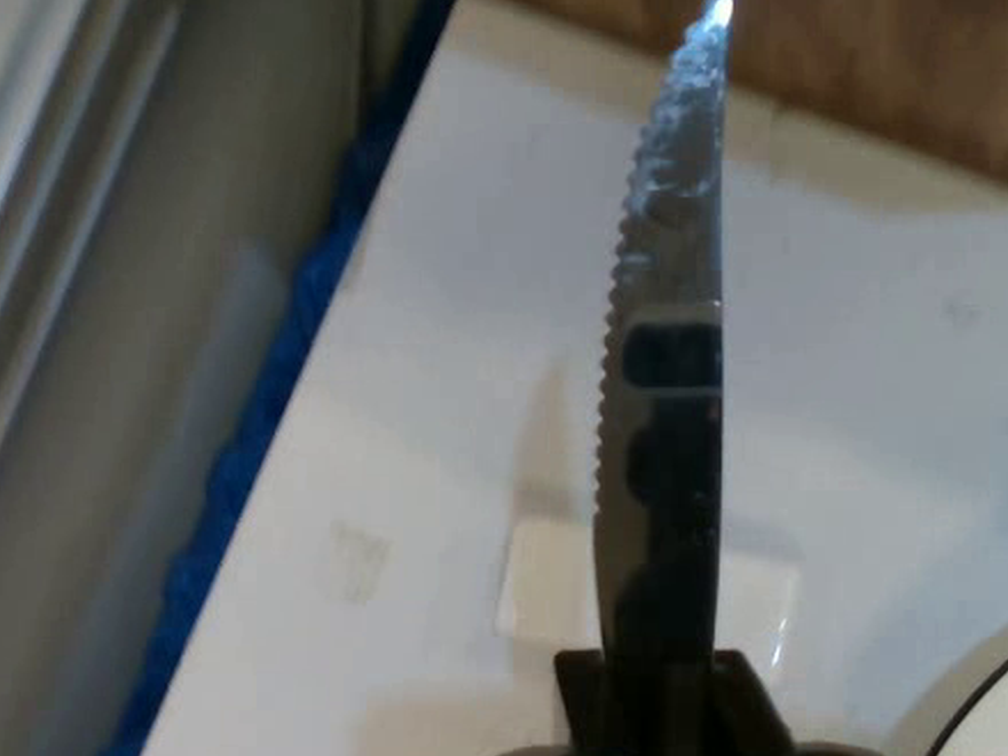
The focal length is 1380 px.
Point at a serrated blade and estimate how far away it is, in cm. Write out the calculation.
Location: (660, 431)
Edge pixels: (609, 322), (719, 326)
Size in the image = √((719 - 609)² + (326 - 322)²) = 110 px
Actual size ≈ 1.2 cm
Distance = focal length · actual size / size in the image = 1380 · 1.2 / 110 = 15.1 cm
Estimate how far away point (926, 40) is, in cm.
30.2
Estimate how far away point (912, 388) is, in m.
0.35
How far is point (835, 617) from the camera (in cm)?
34.6
